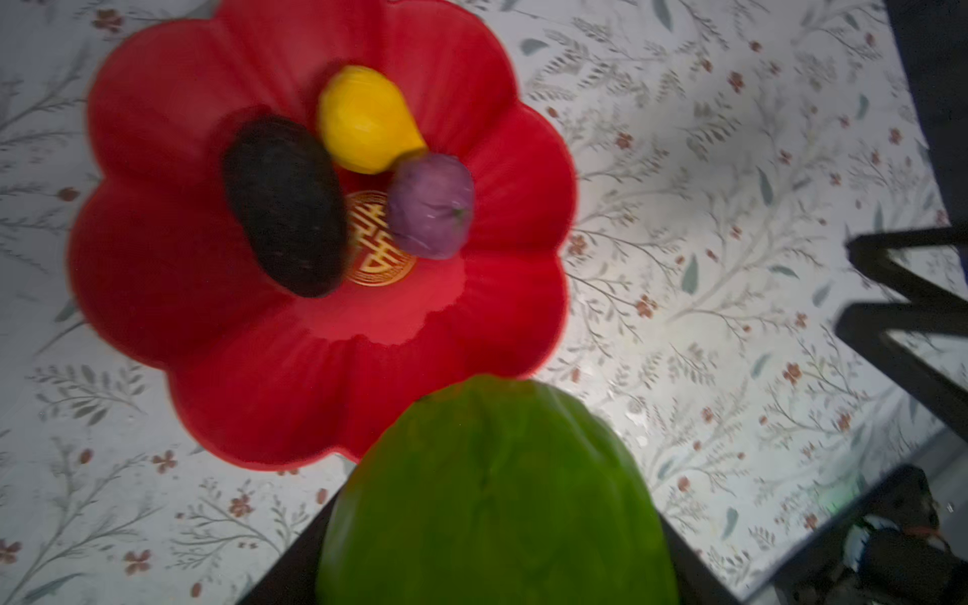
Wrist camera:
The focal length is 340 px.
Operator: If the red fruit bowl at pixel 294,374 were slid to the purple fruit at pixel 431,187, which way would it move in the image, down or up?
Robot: up
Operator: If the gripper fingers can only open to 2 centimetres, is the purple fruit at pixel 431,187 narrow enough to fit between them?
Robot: no
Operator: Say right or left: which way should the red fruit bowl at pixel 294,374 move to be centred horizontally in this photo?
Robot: right
